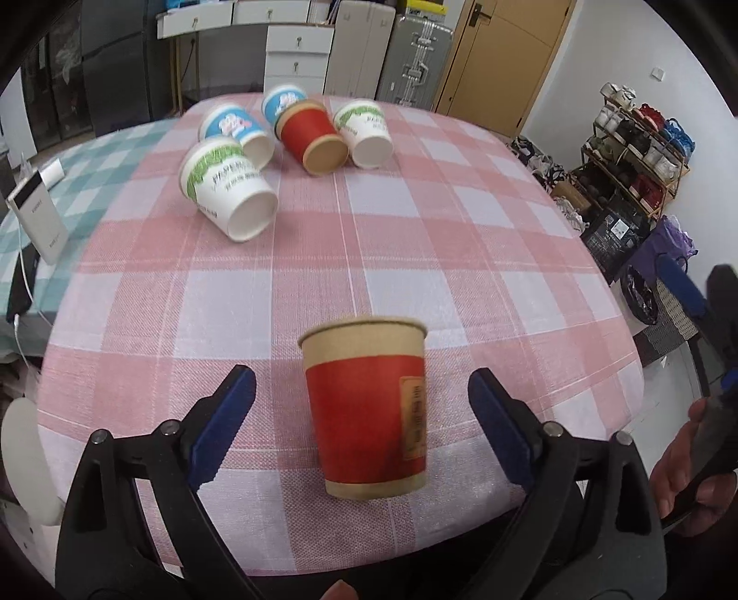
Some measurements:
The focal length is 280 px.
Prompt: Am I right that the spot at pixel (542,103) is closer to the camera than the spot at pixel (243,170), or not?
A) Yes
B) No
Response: B) No

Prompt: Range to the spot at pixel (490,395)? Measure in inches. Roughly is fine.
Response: 4 inches.

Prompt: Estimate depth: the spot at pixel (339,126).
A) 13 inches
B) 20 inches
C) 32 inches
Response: A) 13 inches

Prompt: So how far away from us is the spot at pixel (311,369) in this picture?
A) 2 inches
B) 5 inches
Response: B) 5 inches

